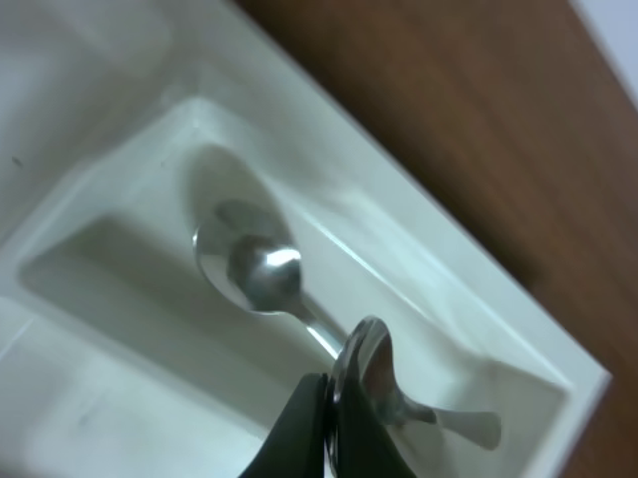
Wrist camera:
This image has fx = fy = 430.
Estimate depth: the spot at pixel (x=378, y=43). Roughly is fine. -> approx. 24 centimeters
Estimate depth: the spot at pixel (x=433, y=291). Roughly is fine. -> approx. 22 centimeters
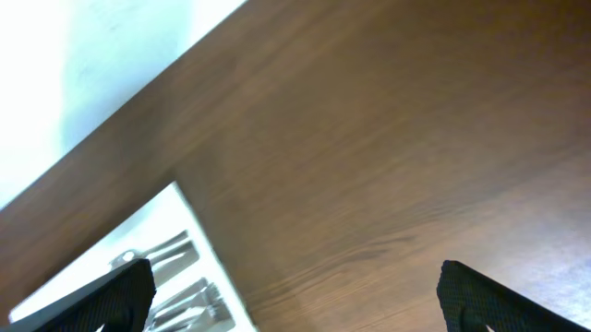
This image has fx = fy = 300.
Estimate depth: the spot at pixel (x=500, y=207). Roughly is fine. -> approx. 34 centimeters
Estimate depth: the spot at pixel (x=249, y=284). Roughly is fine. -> approx. 44 centimeters
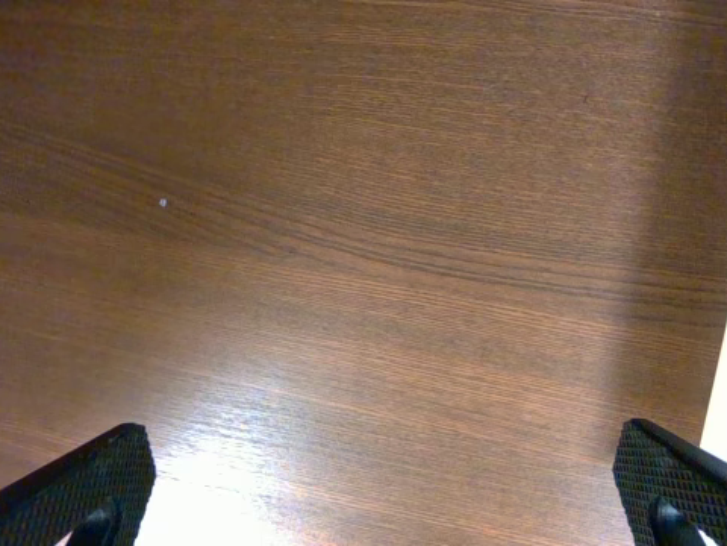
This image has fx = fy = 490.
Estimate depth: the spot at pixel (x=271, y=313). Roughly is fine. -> approx. 35 centimeters
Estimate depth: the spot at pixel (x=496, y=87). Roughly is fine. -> approx. 29 centimeters
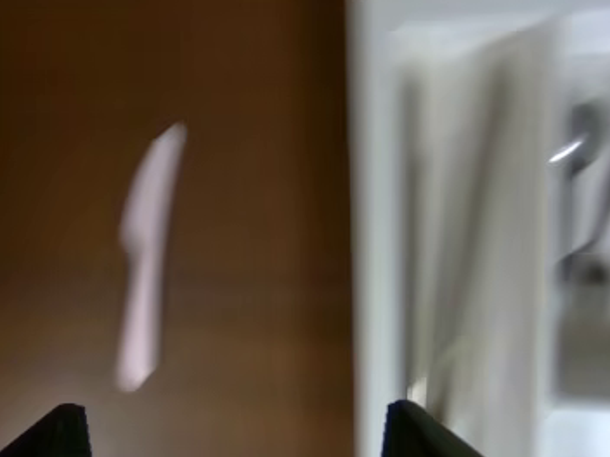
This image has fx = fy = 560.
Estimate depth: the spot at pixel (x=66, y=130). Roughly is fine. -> approx. 36 centimeters
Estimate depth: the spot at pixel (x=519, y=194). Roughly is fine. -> approx. 30 centimeters
